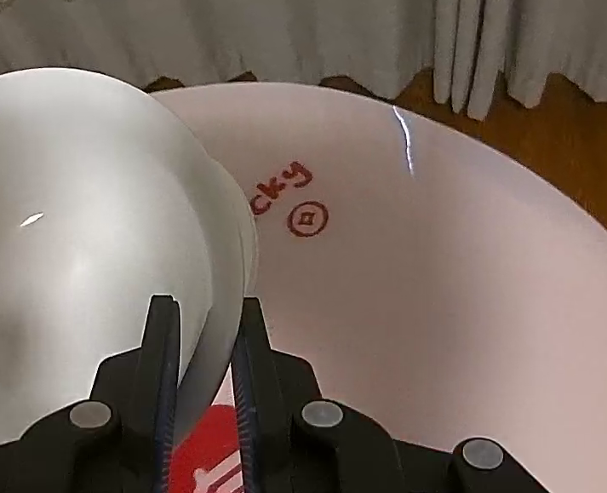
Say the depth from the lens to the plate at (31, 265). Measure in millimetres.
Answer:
148mm
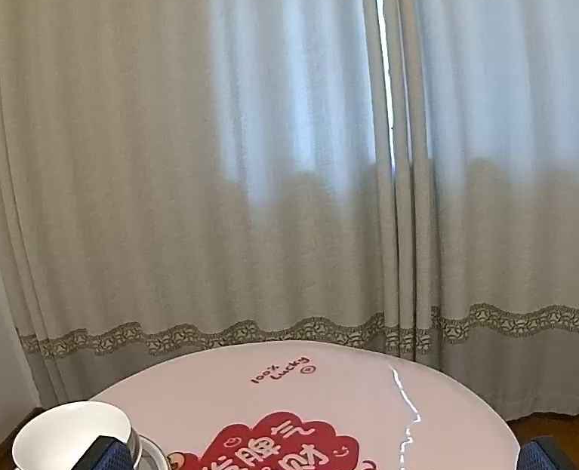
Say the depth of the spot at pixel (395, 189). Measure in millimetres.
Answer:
1171mm
